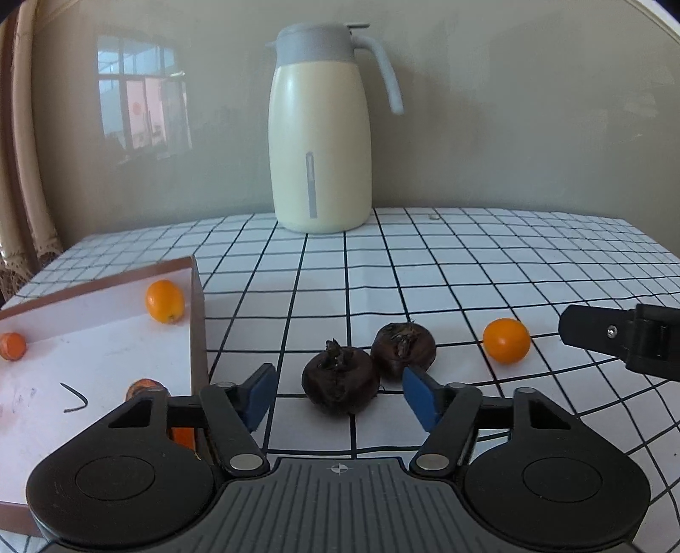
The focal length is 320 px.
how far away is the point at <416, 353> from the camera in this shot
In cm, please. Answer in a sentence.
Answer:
From where the picture was taken, the point at <416, 353> is about 18.1 centimeters away.
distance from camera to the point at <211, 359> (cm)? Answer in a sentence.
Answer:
The point at <211, 359> lies at roughly 20.9 centimeters from the camera.
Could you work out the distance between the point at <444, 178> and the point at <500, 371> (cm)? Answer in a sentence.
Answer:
From the point at <444, 178> to the point at <500, 371> it is 36.6 centimeters.
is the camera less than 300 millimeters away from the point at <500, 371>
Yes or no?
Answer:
Yes.
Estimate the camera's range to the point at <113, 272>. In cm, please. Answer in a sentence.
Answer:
The range from the camera to the point at <113, 272> is 33.3 centimeters.
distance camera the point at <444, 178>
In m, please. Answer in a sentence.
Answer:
The camera is separated from the point at <444, 178> by 0.463 meters.
